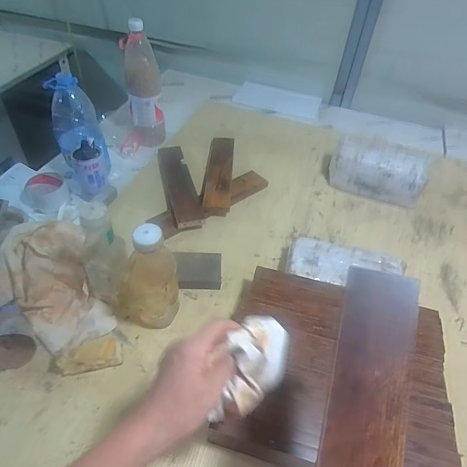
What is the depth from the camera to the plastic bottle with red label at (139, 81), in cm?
90.4
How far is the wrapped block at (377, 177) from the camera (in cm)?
87.0
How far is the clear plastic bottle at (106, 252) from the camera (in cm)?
56.2
